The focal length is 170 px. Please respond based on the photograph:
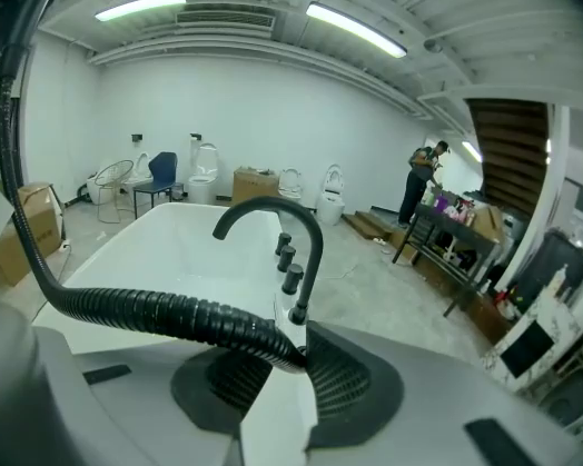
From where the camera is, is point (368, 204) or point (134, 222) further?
point (368, 204)

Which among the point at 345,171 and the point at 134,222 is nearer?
the point at 134,222

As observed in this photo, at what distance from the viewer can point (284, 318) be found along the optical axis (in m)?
0.381

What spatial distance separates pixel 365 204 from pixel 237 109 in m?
2.949

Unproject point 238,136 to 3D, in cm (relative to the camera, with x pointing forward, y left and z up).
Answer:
(243.5, 83.5, 155.5)

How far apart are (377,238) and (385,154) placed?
1.779m

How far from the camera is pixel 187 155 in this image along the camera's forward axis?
2388 millimetres

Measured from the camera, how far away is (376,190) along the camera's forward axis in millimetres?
3280

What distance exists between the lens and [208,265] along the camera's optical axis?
988mm

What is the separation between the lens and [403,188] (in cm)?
338.0

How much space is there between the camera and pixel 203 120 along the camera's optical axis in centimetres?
222.3

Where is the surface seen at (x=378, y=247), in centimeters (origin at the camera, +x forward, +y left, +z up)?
(236.1, -131.3, -20.7)

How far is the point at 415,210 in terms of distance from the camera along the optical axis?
5.629 feet

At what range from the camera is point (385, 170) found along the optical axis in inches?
122.60

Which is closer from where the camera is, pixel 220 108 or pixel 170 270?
pixel 170 270

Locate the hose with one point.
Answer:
[152, 309]

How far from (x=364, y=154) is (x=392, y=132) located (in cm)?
79.6

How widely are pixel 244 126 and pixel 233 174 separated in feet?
2.604
